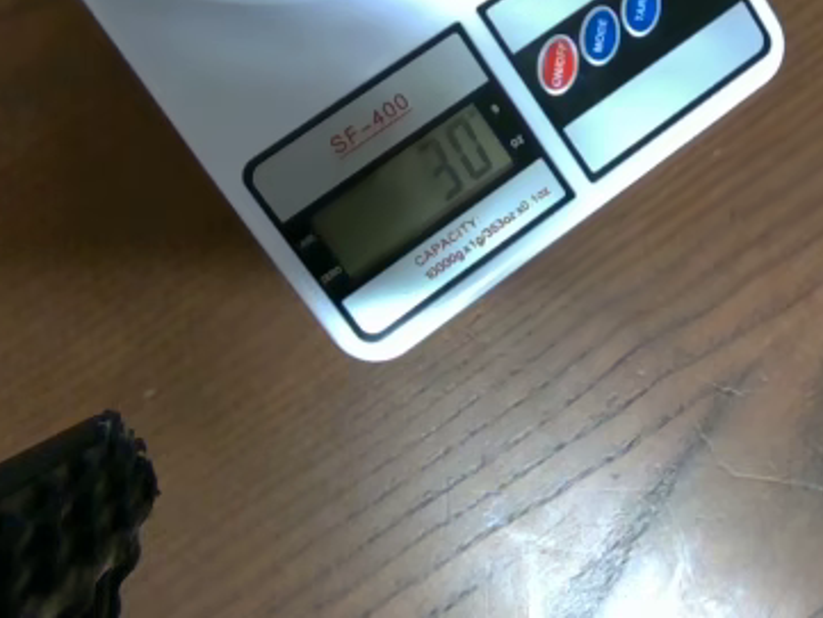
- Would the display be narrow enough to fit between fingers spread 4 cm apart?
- Yes
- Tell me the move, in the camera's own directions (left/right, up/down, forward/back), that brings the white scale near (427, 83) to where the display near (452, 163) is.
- Right 0.6 cm; down 2.0 cm; forward 0.2 cm
